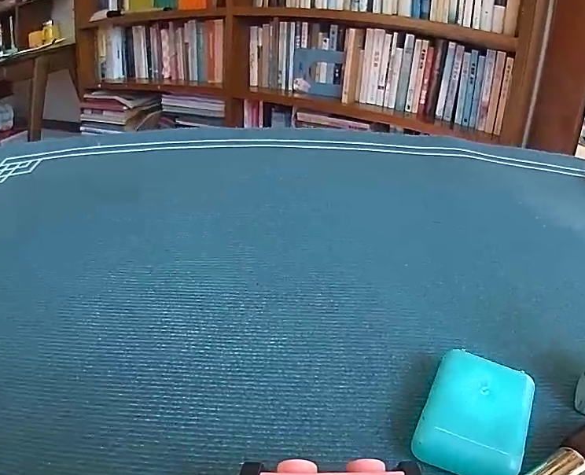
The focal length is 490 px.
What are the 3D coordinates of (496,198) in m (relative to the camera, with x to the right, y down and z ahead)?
(0.151, -0.035, 0.343)

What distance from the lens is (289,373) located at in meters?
0.183

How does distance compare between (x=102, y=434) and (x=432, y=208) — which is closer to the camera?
(x=102, y=434)

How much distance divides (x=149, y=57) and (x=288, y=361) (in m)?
1.686

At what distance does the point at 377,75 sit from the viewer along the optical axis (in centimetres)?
119.9

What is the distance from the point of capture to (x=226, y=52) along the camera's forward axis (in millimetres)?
1368

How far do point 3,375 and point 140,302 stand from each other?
7.3cm

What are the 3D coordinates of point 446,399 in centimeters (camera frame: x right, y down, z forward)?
(5.3, 5.5, 15.4)

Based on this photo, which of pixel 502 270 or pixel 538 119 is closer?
pixel 502 270

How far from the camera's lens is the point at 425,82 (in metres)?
1.143

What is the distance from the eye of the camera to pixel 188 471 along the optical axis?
14.3 cm

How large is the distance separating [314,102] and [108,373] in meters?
1.204

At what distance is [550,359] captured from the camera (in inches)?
7.58

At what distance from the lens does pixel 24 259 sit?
255 mm

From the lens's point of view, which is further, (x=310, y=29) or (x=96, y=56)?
(x=96, y=56)

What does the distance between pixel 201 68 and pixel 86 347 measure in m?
1.453

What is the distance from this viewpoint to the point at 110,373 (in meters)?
0.179
